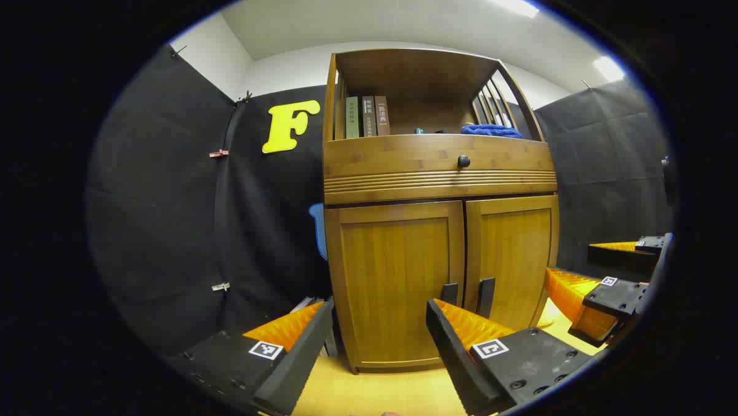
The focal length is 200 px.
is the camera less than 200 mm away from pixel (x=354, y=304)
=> nope
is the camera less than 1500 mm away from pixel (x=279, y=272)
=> yep
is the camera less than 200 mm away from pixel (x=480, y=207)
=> nope
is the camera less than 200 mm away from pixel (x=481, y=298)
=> nope
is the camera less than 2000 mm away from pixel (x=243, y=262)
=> yep
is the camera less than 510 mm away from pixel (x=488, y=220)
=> yep
